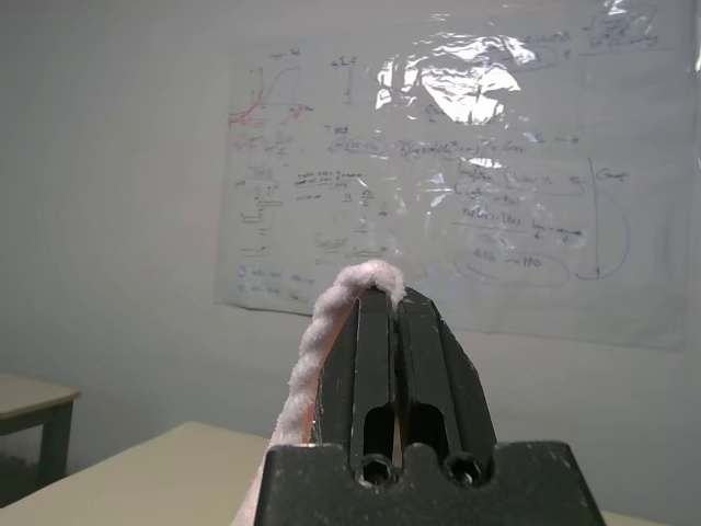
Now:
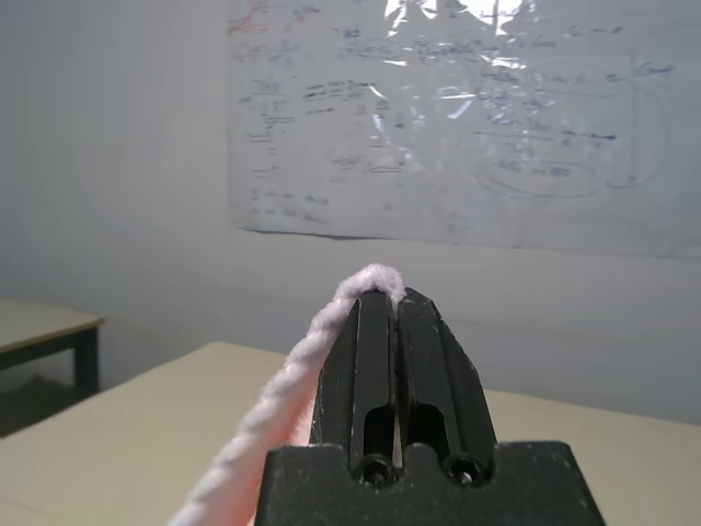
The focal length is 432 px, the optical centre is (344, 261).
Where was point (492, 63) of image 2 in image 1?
[468, 162]
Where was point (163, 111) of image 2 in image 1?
[162, 190]
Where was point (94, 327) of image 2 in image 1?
[70, 400]
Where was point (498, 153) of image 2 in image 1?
[475, 243]
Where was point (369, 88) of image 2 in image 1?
[356, 178]
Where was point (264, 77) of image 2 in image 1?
[259, 164]
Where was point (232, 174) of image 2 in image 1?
[222, 252]
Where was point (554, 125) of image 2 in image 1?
[525, 219]
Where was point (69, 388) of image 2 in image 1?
[34, 466]
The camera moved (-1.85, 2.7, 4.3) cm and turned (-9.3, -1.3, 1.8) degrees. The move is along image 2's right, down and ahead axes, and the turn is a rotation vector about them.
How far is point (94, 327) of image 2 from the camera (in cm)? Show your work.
Match in image 1: (70, 400)
Lens distortion: small
With the camera's turn undone = (70, 400) rotated by (9.3, 1.3, -1.8) degrees = (97, 332)
Disparity in y = 332 - 327 = 5 px, too small to triangulate
Depth ≈ 120.9 cm
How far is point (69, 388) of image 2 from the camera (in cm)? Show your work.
Match in image 1: (34, 466)
Lens distortion: small
With the camera's turn undone = (34, 466) rotated by (9.3, 1.3, -1.8) degrees = (72, 392)
Disparity in y = 392 - 388 = 4 px, too small to triangulate
Depth ≈ 192.2 cm
